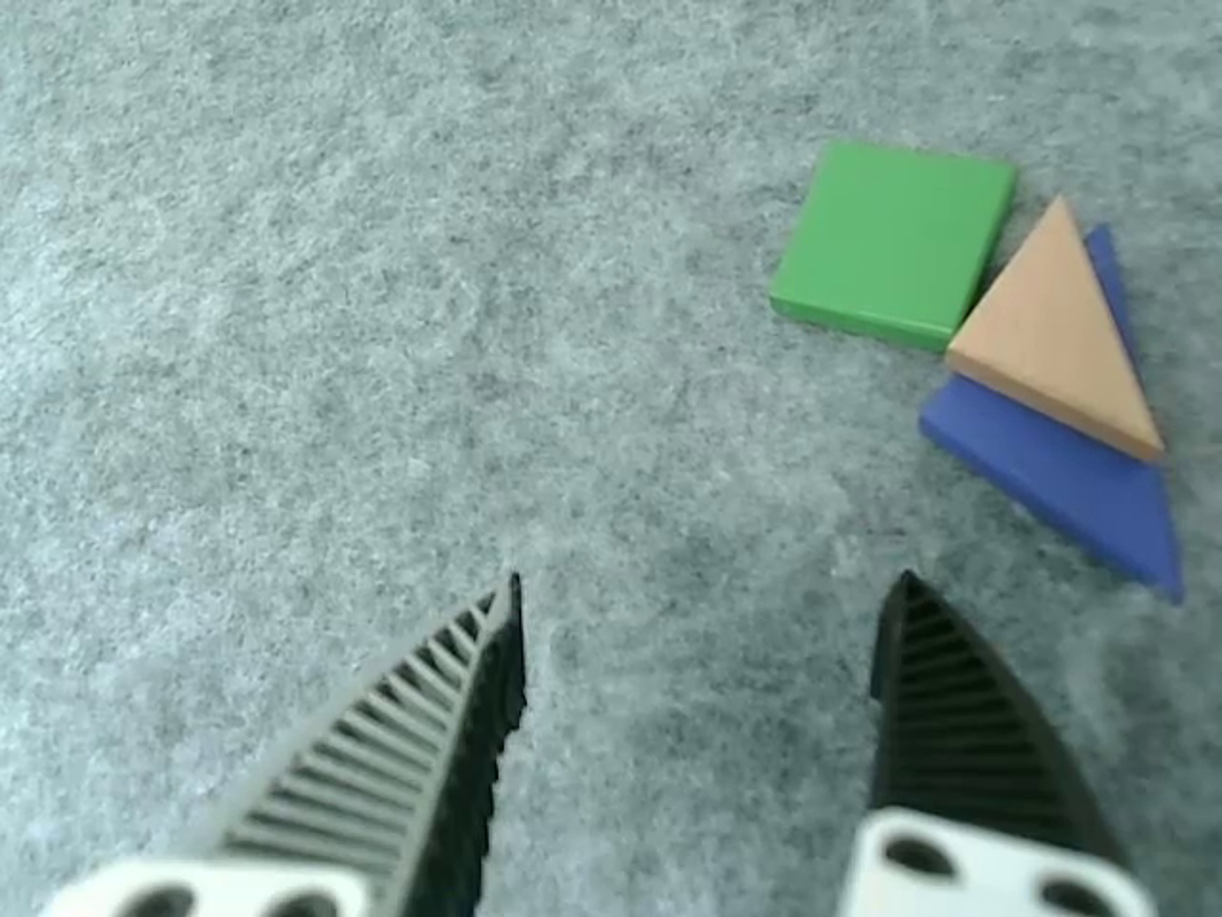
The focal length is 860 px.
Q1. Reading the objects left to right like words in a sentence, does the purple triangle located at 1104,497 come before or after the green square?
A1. After.

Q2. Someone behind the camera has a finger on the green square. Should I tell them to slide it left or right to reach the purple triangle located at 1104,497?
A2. Right.

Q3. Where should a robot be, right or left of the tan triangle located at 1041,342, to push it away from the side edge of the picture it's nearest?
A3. Right.

